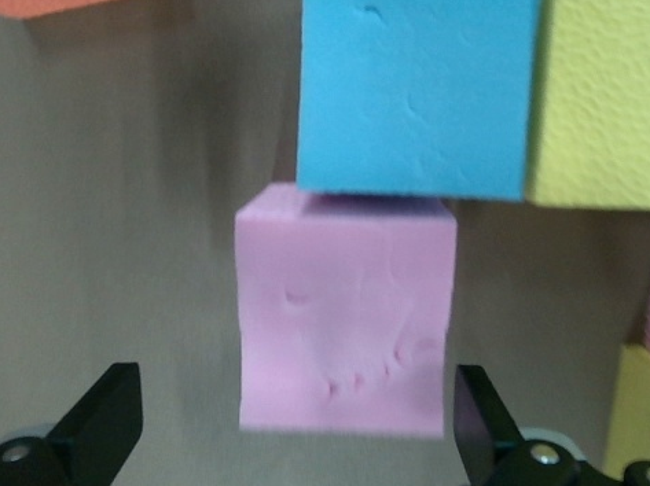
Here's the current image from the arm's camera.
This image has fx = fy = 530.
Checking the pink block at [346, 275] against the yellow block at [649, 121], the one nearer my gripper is the pink block.
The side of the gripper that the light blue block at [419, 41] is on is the right.
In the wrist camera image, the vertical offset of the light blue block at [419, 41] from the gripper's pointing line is 10.2 centimeters up.
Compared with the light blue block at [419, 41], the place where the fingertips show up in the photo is lower.
